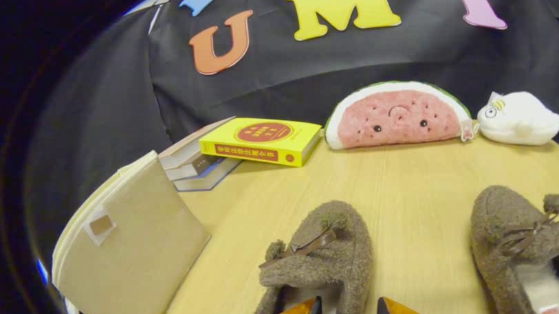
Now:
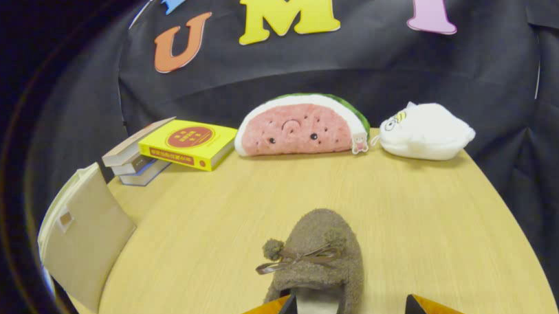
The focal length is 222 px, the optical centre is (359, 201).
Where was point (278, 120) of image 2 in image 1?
[383, 106]
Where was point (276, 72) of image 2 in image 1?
[344, 67]
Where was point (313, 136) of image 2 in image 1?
[422, 123]
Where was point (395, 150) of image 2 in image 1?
[501, 136]
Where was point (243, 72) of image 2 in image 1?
[305, 68]
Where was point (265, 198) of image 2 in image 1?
[398, 188]
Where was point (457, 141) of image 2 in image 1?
[554, 125]
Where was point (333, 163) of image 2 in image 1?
[441, 151]
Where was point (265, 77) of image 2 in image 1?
[332, 73]
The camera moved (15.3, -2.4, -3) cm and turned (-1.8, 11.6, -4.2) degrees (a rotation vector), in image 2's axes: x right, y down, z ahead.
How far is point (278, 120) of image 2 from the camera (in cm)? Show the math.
In image 1: (383, 106)
Lens distortion: too large to triangulate
Depth by eye ≈ 41.9 cm
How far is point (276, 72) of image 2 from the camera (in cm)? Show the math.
In image 1: (344, 67)
Lens distortion: too large to triangulate
Depth by eye ≈ 58.3 cm
